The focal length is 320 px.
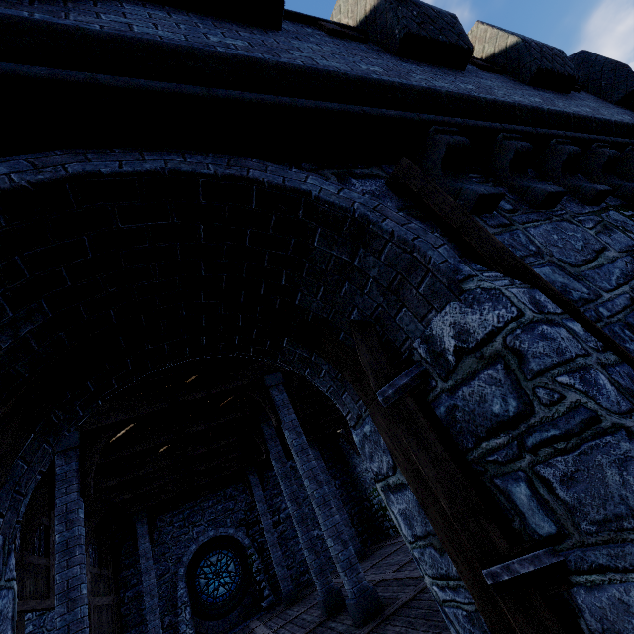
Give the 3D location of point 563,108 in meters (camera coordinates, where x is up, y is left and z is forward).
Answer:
(3.11, -3.67, 4.73)

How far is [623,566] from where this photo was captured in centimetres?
140

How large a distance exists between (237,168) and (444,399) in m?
2.08

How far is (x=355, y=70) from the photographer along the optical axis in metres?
3.07

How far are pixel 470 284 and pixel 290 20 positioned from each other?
14.6 ft

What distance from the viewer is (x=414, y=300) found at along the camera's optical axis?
7.13 feet

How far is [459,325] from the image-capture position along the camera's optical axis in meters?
1.92

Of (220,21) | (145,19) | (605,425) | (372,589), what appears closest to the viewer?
(605,425)

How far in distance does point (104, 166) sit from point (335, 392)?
108 inches

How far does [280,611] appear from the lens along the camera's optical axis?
12031 millimetres

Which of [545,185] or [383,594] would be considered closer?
[545,185]

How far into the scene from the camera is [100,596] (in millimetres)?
11125

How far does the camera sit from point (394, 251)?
2.13 metres

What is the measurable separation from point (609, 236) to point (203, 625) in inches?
771

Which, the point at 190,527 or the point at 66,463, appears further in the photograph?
the point at 190,527

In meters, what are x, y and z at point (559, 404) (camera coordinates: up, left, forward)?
(-0.42, -1.15, 1.51)

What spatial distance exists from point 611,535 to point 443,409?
94 cm

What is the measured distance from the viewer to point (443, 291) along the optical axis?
6.44 ft

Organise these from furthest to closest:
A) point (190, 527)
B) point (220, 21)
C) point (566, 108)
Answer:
point (190, 527), point (566, 108), point (220, 21)

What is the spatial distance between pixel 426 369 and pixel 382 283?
0.69 m

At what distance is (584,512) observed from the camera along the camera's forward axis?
1493 millimetres

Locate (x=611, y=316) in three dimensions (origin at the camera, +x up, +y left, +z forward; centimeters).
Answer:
(0, -203, 219)

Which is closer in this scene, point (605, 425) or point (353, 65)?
point (605, 425)
